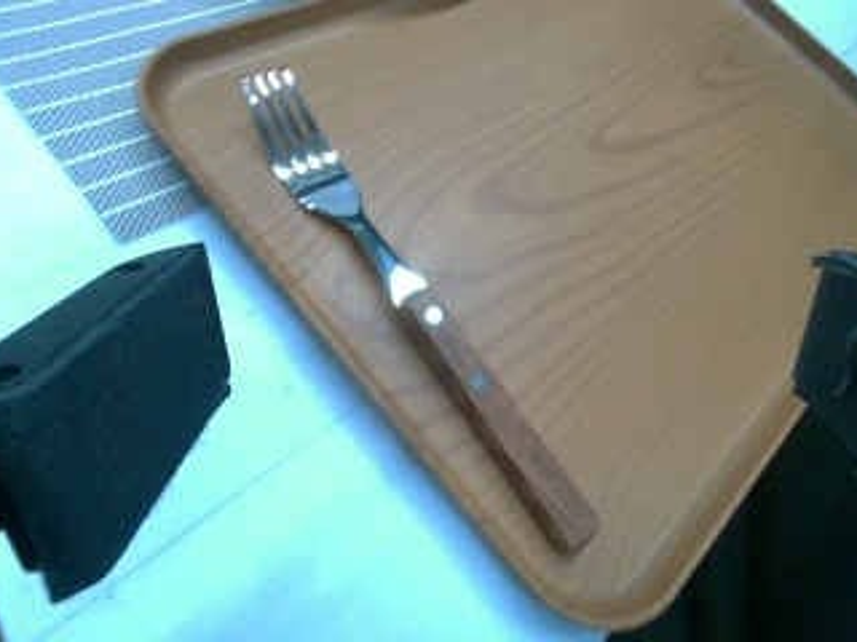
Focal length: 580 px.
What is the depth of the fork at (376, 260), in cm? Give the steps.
True span ≈ 21.6 cm
Endpoints: (249, 75), (575, 549)
Span in the image = √((575 - 249)² + (549 - 75)²) = 575 px
Distance = focal length · true span / span in the image = 580 · 21.6 / 575 = 21.8 cm
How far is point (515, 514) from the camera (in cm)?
18.8
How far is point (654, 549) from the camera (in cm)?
19.6
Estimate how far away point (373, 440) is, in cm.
18.8
